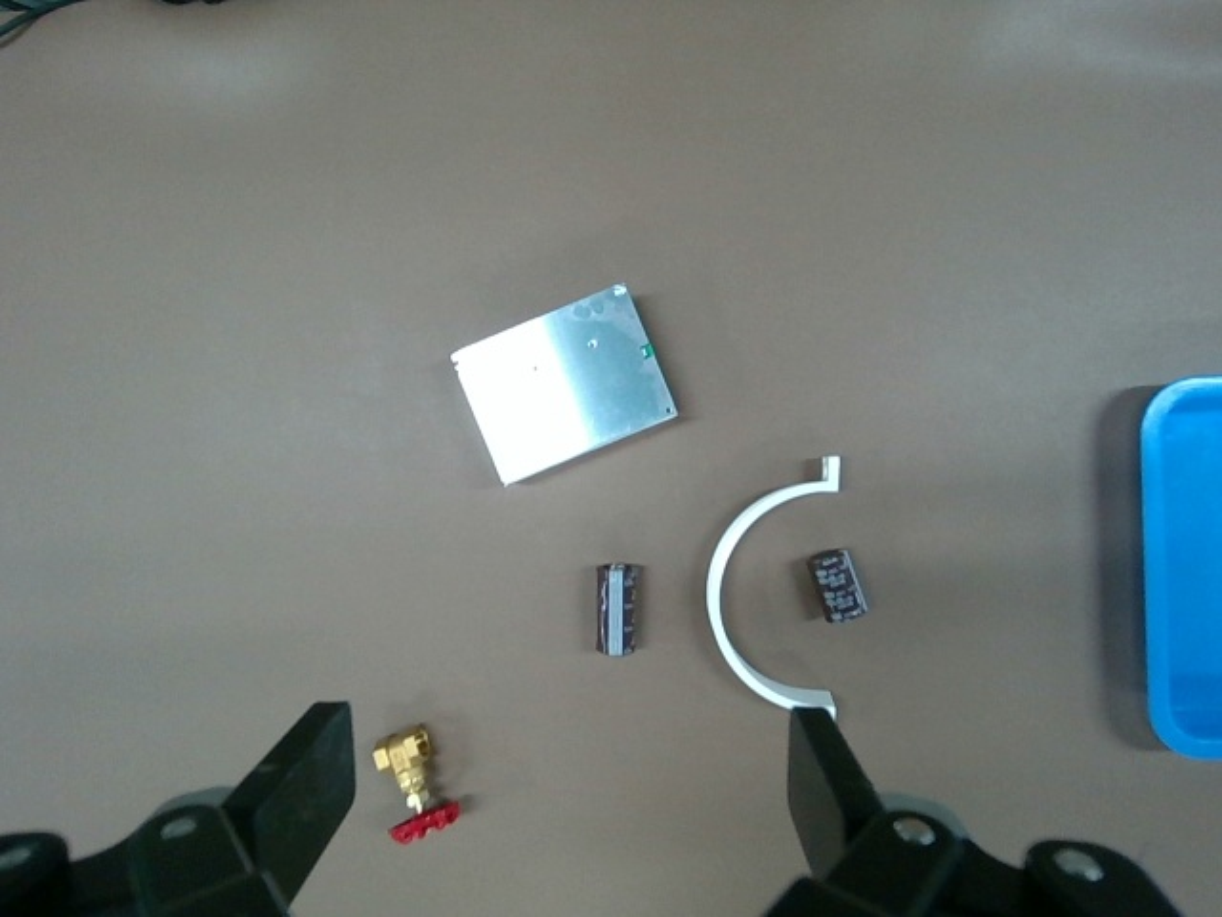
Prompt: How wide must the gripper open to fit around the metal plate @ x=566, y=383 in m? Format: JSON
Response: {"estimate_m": 0.129}

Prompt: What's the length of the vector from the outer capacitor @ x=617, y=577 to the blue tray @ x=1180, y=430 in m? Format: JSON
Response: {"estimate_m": 0.418}

